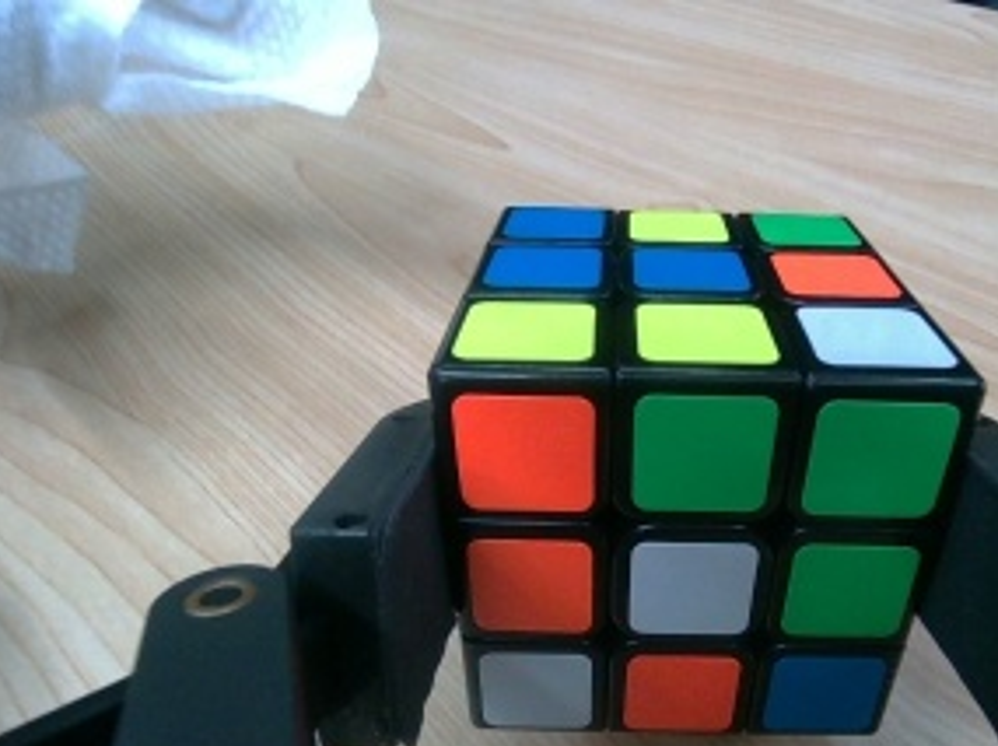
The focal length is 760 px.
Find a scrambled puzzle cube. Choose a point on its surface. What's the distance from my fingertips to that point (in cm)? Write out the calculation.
Where the fingertips would meet: pixel (664, 478), depth ≈ 11.2 cm
Scrambled puzzle cube: pixel (705, 394), depth ≈ 7.3 cm
Forward = object depth − fingertip depth = 7.3 − 11.2 = -3.9 cm
Right of the fingertips ≈ 0.1 cm
Down from the fingertips ≈ -1.1 cm
Straight-line distance = √(forward² + right² + down²) = √((-3.9)² + 0.1² + (-1.1)²) = 4.1 cm
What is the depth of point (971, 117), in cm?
25.7
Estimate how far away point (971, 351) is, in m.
0.18
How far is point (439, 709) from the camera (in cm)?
13.5
